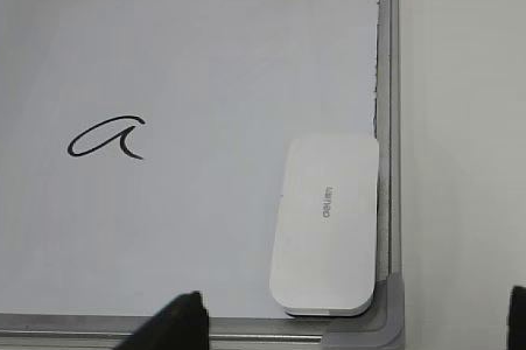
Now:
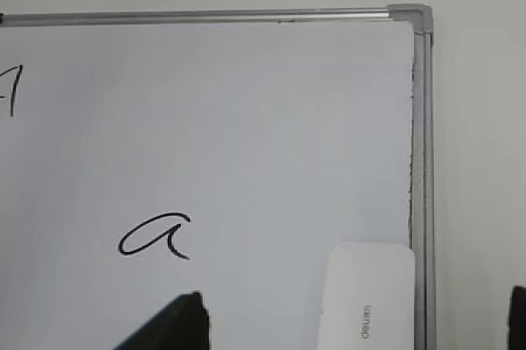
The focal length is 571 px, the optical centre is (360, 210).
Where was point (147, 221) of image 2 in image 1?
[98, 124]
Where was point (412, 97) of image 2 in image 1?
[377, 3]
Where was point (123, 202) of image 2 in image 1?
[72, 107]
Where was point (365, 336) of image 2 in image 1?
[326, 215]
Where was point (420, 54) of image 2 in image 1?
out of view
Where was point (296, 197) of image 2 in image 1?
[257, 99]
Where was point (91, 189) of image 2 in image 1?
[39, 95]
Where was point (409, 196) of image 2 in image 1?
[374, 95]
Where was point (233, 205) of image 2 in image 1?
[190, 108]
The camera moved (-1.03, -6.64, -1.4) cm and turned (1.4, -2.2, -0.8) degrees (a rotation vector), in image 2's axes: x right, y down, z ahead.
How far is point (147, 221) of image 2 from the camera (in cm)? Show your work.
In image 1: (98, 124)
Lens distortion: small
Without the rotation = (98, 124) rotated by (-1.4, 2.2, 0.8) degrees = (126, 136)
Parallax in y = 136 − 221 = -85 px
Pixels from centre = 136 − 210 = -74 px
Depth = (focal length × move down − pixels from centre × move ahead) / parallax = (571 × (-6.64) − (-74) × (-1.4)) / (-85) = (-3791.44 − 103.6) / (-85) = -3895.04 / (-85) = 45.8 cm
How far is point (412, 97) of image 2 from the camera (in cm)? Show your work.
In image 1: (377, 3)
Lens distortion: small
Without the rotation = (377, 3) rotated by (-1.4, 2.2, 0.8) degrees = (402, 19)
Parallax in y = 19 − 97 = -78 px
Pixels from centre = 19 − 210 = -191 px
Depth = (focal length × move down − pixels from centre × move ahead) / parallax = (571 × (-6.64) − (-191) × (-1.4)) / (-78) = (-3791.44 − 267.4) / (-78) = -4058.84 / (-78) = 52.0 cm
